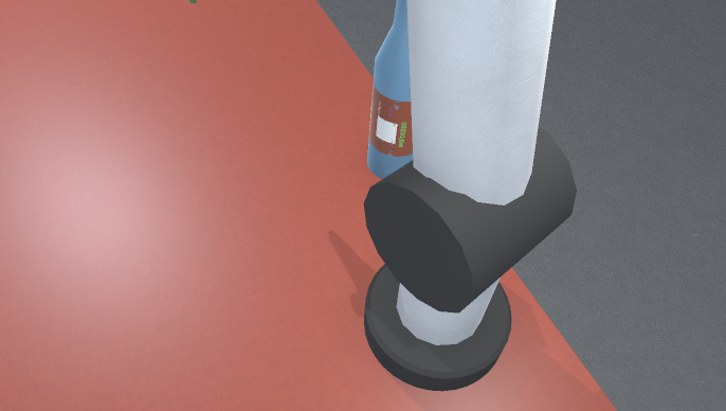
Please tell me the depth of pixel [556, 214] as seen from the camera. Answer: Roughly 0.37 metres
I'd like the distance from the camera to pixel [550, 76]. Answer: Roughly 2.17 metres
What distance separates pixel [576, 163] from the camera? Answer: Roughly 1.86 metres
i need the depth for pixel [572, 333] Answer: Roughly 1.45 metres
Let me know the depth of pixel [483, 353]. Answer: Roughly 0.46 metres
Give me the range from the camera to pixel [359, 137]. Answer: Roughly 0.67 metres
